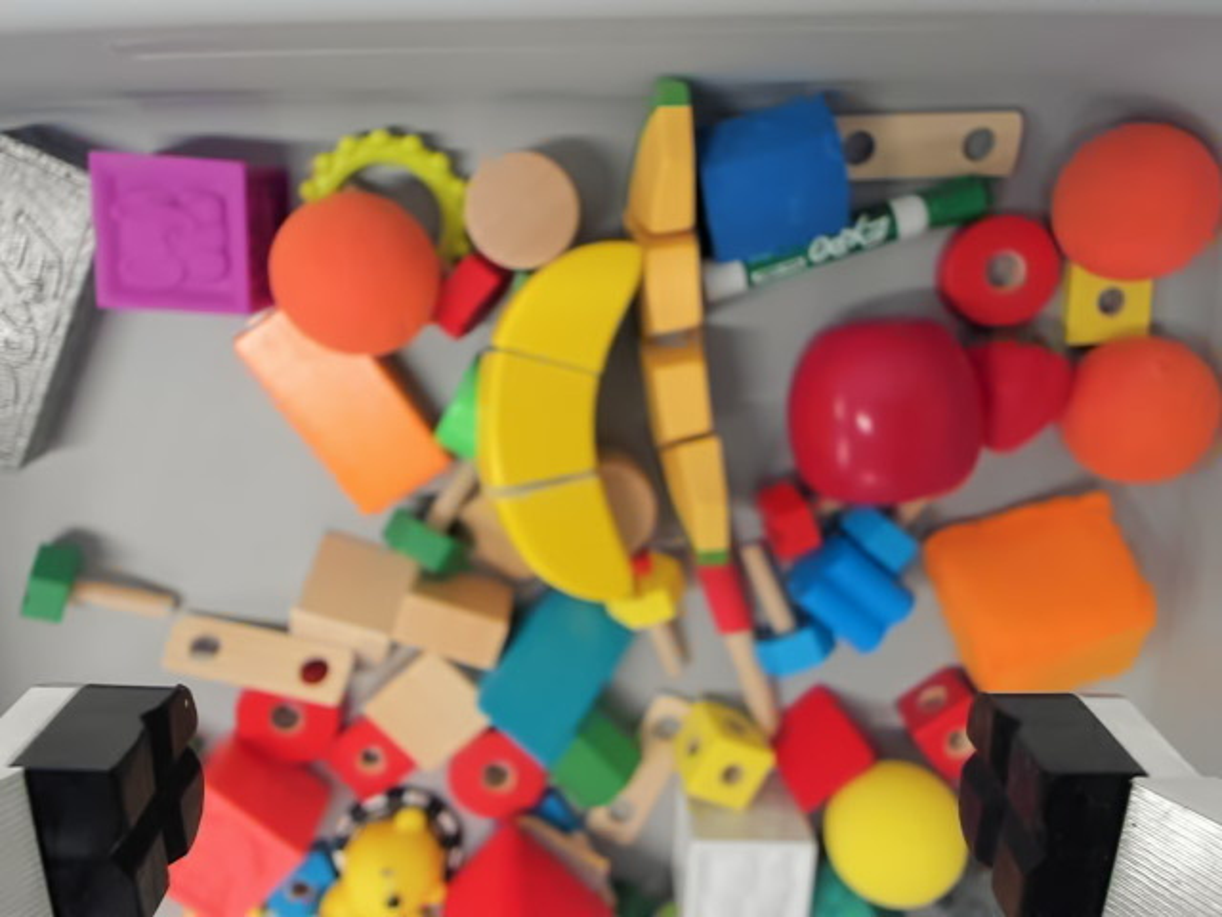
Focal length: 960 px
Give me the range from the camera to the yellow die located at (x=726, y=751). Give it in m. 0.44m
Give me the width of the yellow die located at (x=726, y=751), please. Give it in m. 0.05m
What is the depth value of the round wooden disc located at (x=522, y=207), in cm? 36cm
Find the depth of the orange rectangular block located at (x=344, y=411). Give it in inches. 16in
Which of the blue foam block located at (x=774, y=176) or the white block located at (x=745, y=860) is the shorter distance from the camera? The blue foam block
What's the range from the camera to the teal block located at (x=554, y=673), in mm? 420mm
